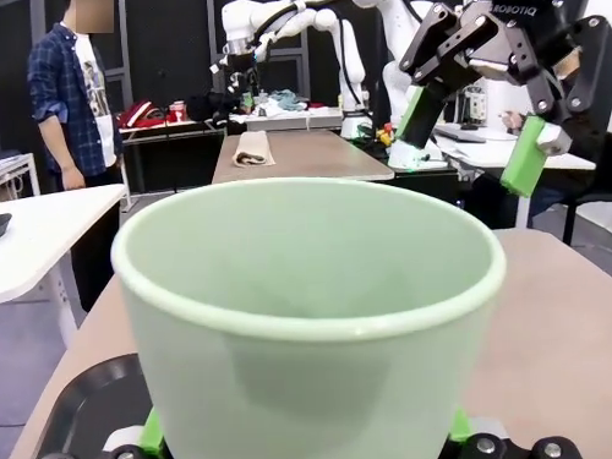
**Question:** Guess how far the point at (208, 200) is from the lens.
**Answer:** Roughly 120 millimeters

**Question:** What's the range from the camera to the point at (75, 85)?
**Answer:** Roughly 1585 millimeters

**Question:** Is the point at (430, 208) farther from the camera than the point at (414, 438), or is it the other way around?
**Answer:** The point at (430, 208)

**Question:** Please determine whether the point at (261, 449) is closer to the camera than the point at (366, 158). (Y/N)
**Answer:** Y

